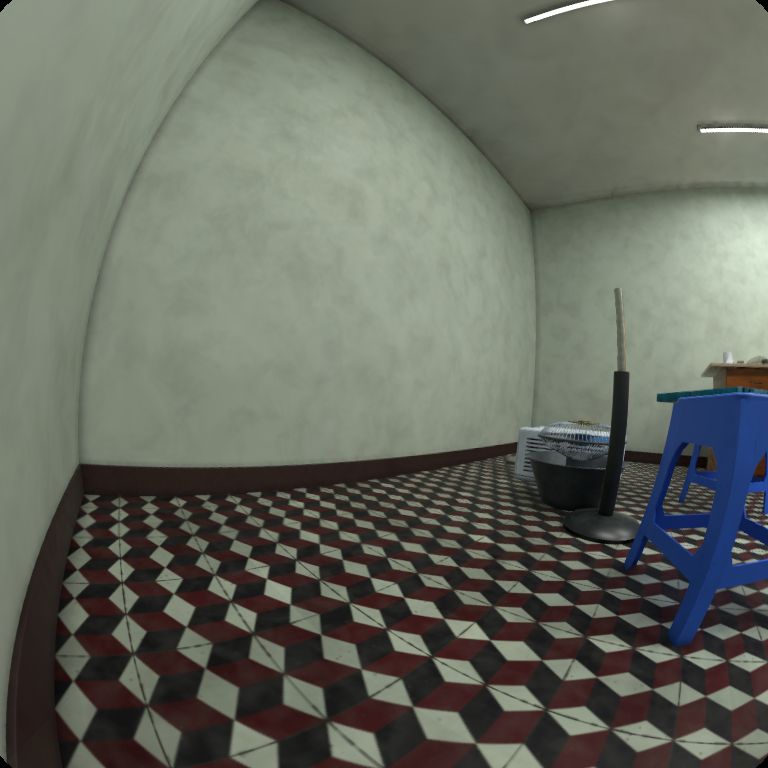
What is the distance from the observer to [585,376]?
104.66 inches

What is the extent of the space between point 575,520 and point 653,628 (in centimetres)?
57.8

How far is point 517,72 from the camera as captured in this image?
1.351 metres

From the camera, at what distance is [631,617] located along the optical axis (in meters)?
0.379

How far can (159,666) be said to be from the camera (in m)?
0.237

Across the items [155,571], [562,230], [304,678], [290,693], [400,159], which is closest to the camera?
[290,693]

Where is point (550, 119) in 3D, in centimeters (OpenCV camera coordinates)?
(133.3, -211.8, 171.7)

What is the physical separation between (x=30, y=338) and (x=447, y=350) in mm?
1899

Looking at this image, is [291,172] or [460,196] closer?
[291,172]

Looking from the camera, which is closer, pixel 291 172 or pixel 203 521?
pixel 203 521

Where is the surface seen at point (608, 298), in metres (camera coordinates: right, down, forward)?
(2.164, -0.824, 2.510)

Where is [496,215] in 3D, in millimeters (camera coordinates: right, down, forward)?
(995, -1490, 2466)

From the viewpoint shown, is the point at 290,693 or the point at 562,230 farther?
the point at 562,230

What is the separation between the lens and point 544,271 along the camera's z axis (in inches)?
118.79

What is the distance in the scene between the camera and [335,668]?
1.087ft

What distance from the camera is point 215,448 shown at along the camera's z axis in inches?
39.42

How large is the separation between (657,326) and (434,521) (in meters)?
2.756

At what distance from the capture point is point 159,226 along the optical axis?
2.650 feet

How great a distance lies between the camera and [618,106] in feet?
4.285

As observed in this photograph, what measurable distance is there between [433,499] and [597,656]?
96.1 centimetres

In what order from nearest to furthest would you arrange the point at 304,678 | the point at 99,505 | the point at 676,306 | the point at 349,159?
the point at 304,678, the point at 99,505, the point at 349,159, the point at 676,306

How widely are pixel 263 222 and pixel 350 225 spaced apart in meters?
0.444

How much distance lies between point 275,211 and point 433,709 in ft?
4.864
